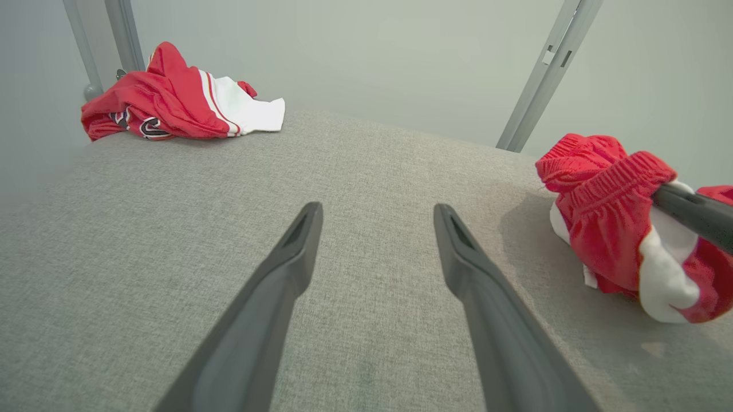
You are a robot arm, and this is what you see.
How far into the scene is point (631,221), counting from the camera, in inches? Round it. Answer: 6 in
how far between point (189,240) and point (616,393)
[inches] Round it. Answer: 12 in
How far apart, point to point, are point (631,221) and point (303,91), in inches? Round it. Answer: 28 in
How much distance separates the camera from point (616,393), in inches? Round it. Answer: 6 in
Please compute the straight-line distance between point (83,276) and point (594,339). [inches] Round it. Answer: 13 in
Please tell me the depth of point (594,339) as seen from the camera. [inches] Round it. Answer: 7 in
